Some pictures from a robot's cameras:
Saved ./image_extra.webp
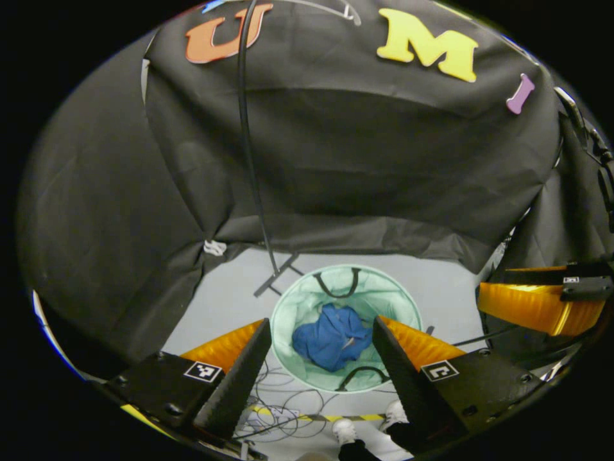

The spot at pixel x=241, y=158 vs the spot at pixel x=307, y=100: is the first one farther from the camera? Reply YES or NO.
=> YES
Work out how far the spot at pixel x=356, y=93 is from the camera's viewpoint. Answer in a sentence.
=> Seen from the camera, the spot at pixel x=356, y=93 lies at a depth of 43.2 centimeters.
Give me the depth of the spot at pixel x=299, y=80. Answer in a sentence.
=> Seen from the camera, the spot at pixel x=299, y=80 lies at a depth of 41.9 centimeters.
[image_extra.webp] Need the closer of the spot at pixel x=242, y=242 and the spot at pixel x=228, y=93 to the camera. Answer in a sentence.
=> Out of the spot at pixel x=242, y=242 and the spot at pixel x=228, y=93, closest to the camera is the spot at pixel x=228, y=93.
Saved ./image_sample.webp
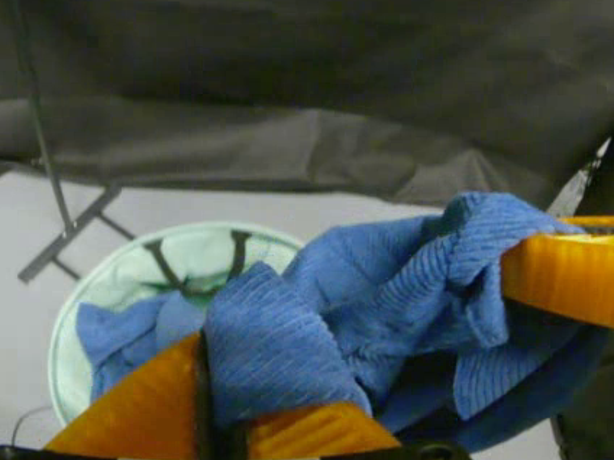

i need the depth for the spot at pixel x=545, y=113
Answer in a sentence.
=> From the look of it, the spot at pixel x=545, y=113 is 88.4 centimeters from the camera.
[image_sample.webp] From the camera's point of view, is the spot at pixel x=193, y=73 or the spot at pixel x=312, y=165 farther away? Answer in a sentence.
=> Between the spot at pixel x=193, y=73 and the spot at pixel x=312, y=165, the one that lies farther from the camera is the spot at pixel x=312, y=165.
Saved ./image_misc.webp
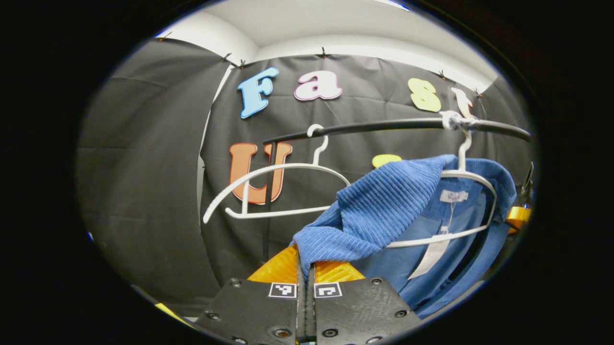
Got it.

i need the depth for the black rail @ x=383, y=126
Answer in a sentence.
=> From where the picture was taken, the black rail @ x=383, y=126 is about 18.6 centimeters away.
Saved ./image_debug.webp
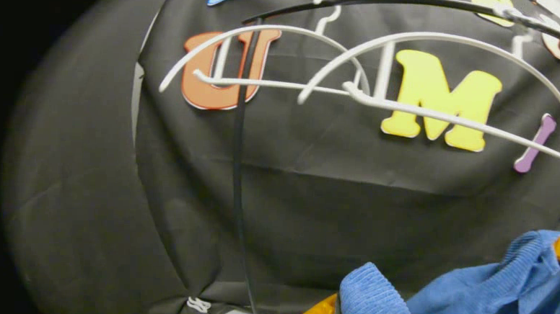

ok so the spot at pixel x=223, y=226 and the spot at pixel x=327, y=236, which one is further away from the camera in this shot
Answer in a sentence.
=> Comparing the spot at pixel x=327, y=236 and the spot at pixel x=223, y=226, the more distant object is the spot at pixel x=223, y=226.
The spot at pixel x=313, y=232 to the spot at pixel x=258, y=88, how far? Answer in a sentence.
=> The spot at pixel x=313, y=232 and the spot at pixel x=258, y=88 are 51.3 centimeters apart.
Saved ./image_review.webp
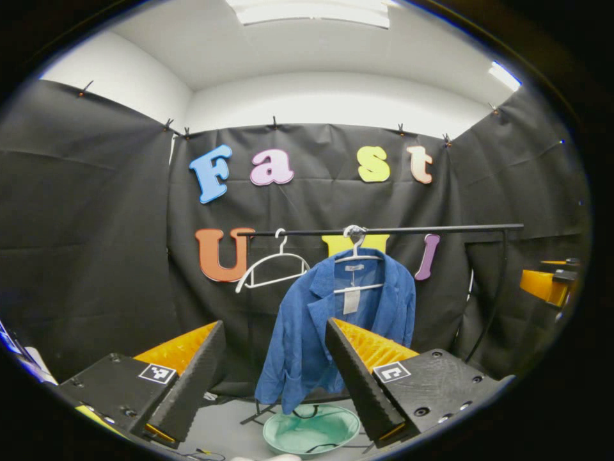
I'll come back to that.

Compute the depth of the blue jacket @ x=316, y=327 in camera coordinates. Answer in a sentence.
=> In this image, the depth of the blue jacket @ x=316, y=327 is roughly 43.4 centimeters.
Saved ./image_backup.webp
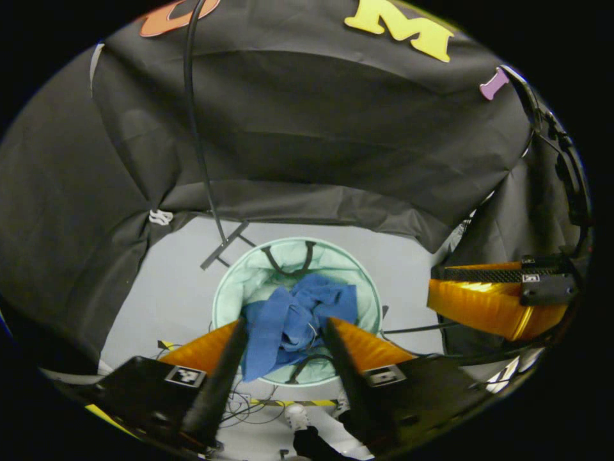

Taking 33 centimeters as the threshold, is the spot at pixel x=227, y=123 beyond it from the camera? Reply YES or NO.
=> YES
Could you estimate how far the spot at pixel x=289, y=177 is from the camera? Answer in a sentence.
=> The spot at pixel x=289, y=177 sits 68.8 centimeters from the camera.
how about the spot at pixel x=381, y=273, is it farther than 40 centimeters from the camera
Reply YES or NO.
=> YES
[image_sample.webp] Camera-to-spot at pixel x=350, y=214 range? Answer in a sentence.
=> Along the camera's viewing axis, the spot at pixel x=350, y=214 is 96.8 centimeters out.
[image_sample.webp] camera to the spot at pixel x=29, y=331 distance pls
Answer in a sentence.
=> The estimated depth of the spot at pixel x=29, y=331 from the camera is 72.4 centimeters.
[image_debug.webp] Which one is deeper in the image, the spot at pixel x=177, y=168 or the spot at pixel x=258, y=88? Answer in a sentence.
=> Out of the spot at pixel x=258, y=88 and the spot at pixel x=177, y=168, the one further from the camera is the spot at pixel x=177, y=168.
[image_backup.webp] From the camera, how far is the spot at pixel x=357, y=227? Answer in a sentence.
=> The camera sees the spot at pixel x=357, y=227 at a depth of 92.8 centimeters.
